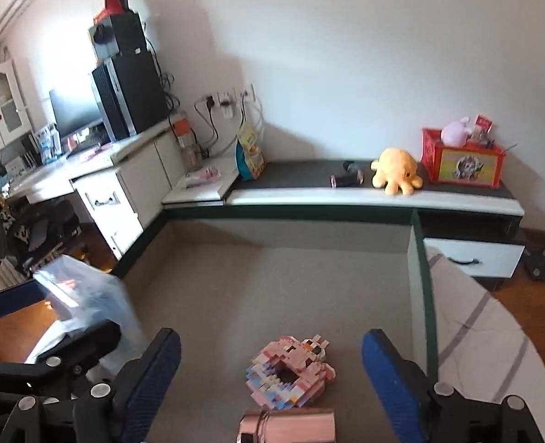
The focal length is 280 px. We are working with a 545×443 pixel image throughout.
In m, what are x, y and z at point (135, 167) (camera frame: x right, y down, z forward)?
(-0.534, -0.226, 1.012)

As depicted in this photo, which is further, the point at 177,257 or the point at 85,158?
the point at 85,158

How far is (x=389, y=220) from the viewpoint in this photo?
0.253 meters

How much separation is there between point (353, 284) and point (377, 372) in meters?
0.170

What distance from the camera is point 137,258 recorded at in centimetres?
27.9

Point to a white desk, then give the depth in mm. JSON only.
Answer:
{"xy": [109, 184], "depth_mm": 952}

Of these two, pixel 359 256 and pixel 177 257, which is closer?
pixel 359 256

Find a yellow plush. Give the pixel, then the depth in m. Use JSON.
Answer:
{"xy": [396, 170], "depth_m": 0.933}

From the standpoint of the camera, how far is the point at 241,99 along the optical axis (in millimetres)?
1217

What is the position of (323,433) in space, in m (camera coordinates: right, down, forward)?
(0.027, 0.106, 0.112)

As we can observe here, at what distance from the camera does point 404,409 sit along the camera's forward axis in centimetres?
6.1

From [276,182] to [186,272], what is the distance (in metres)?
0.890

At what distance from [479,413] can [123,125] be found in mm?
1298

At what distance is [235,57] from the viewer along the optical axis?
1.102 m

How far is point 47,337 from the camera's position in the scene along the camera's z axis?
0.248 m

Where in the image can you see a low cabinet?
(366, 198)

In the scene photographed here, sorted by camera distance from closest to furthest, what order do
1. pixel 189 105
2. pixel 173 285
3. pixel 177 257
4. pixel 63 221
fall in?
1. pixel 173 285
2. pixel 177 257
3. pixel 189 105
4. pixel 63 221

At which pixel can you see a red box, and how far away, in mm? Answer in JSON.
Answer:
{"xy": [461, 160], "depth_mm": 900}

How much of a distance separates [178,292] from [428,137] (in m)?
1.108

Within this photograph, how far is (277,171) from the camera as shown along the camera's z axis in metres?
1.245

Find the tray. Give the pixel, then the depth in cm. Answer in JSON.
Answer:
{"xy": [275, 266], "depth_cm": 28.7}

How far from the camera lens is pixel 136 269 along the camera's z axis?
0.275m
